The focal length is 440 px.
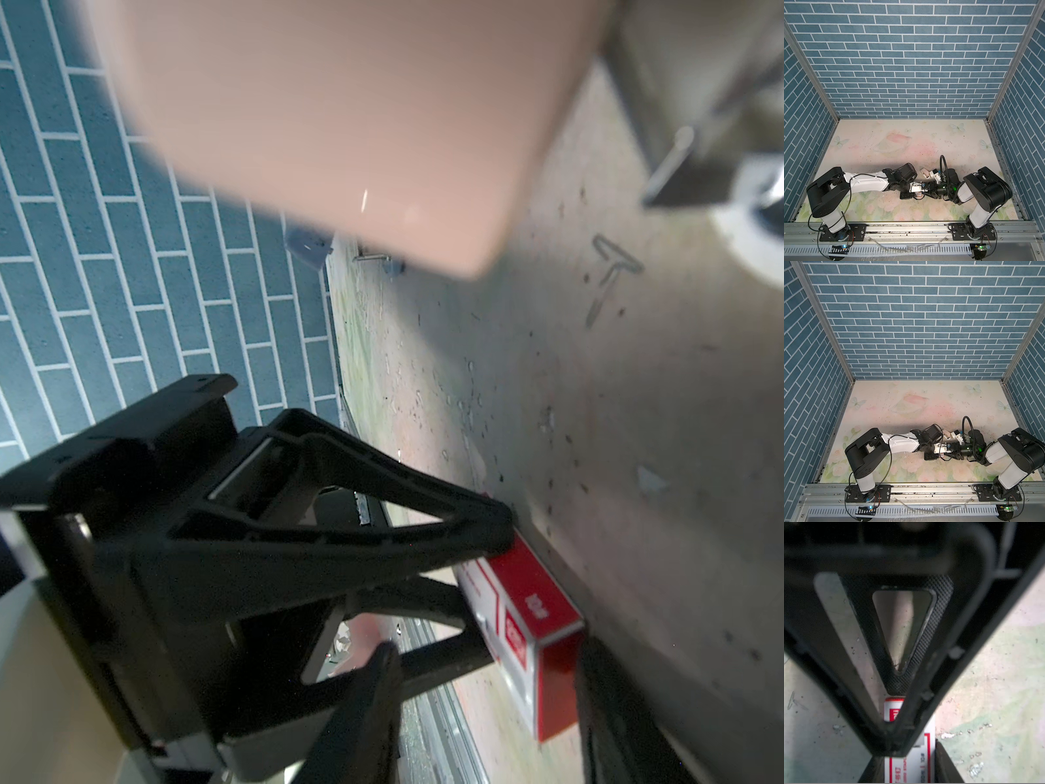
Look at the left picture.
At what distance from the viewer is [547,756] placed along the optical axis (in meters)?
0.119

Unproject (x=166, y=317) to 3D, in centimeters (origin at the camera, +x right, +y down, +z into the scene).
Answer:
(-29.8, -9.3, 69.3)

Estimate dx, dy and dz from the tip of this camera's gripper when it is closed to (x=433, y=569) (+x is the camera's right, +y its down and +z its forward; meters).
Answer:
(-0.008, -0.015, 0.013)

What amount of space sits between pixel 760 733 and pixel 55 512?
122 millimetres

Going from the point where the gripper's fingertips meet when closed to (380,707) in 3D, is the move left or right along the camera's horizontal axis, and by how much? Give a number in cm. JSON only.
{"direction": "left", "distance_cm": 2.0}

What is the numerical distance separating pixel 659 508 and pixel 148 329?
734 millimetres

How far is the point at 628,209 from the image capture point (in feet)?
0.198

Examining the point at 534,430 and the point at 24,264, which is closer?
the point at 534,430

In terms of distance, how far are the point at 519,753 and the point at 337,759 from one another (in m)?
0.114

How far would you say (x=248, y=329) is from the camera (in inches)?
28.21

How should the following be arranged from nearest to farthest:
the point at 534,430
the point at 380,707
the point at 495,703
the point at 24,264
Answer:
the point at 380,707
the point at 534,430
the point at 495,703
the point at 24,264

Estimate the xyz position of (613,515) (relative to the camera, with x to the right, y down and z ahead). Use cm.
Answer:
(4.0, 2.1, 7.3)

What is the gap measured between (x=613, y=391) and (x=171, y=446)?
10.5 cm

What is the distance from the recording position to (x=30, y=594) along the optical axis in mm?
98

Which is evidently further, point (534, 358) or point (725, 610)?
point (534, 358)

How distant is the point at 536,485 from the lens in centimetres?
10.2

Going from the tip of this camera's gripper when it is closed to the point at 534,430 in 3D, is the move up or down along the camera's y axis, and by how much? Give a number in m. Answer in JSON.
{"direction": "up", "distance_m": 0.046}

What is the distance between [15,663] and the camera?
0.090 metres

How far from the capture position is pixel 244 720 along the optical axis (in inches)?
4.51

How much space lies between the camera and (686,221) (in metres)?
0.050

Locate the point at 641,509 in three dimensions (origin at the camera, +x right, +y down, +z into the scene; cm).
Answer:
(4.1, 1.8, 6.5)

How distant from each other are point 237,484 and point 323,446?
2.3cm

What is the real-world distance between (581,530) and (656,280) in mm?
50

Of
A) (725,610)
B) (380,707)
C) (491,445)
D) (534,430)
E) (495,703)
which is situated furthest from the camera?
(495,703)

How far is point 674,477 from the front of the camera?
0.189 ft

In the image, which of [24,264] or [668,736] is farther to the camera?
[24,264]

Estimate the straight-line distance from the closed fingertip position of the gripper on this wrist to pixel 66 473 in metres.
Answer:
0.090
